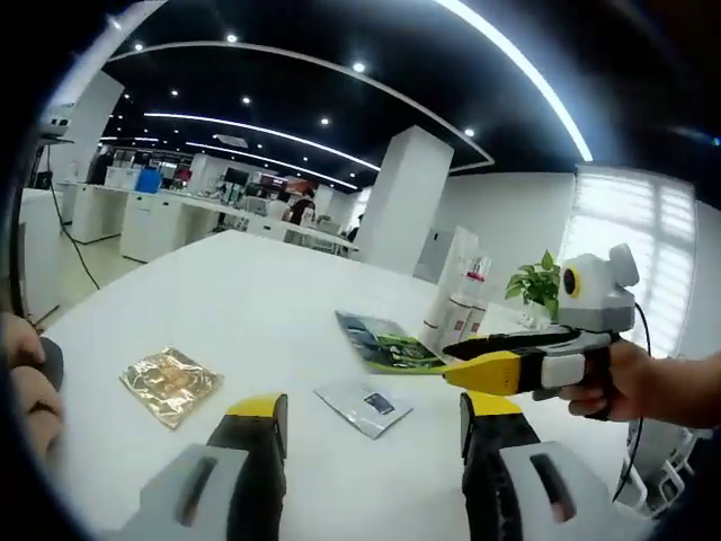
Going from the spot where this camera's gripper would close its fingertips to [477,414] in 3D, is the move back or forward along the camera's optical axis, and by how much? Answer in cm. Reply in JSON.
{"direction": "back", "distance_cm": 4.3}

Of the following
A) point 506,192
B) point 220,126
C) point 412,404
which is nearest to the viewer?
point 412,404

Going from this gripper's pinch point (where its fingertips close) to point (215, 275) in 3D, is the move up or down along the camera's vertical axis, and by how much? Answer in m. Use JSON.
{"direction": "up", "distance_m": 0.067}

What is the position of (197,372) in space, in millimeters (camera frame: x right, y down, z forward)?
(-121, 60, 127)

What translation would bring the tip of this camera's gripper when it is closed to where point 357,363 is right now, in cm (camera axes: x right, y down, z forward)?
(-1.1, 2.7, 10.8)

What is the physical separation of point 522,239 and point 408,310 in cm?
267.6

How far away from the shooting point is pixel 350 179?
17.199 feet

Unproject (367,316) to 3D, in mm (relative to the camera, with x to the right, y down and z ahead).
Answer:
(-5, 49, 386)

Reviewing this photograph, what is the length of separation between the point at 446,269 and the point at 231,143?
20.740 ft

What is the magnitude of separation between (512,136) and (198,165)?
6.60m

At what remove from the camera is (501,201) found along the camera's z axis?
109.96 inches

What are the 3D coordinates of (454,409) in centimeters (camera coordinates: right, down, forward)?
(7.9, 11.7, 19.5)

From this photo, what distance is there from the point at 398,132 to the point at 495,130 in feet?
5.11

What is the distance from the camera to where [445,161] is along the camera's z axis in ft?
9.41

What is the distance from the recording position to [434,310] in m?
0.34

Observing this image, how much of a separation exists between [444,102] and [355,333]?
2.95 m

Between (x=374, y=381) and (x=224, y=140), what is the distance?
643.5 centimetres

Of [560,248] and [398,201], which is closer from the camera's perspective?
[560,248]

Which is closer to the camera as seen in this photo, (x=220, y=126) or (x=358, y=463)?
(x=358, y=463)

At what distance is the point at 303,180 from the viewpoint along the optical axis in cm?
535.7

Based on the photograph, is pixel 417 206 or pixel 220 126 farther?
pixel 220 126

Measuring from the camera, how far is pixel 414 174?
109.96 inches

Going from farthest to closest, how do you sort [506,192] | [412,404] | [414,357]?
[506,192] → [414,357] → [412,404]

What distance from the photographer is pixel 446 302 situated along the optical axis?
0.33 metres

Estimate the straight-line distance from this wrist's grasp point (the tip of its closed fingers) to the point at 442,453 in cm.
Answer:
8.8

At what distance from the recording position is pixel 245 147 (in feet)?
15.06

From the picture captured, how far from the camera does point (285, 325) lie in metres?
0.26
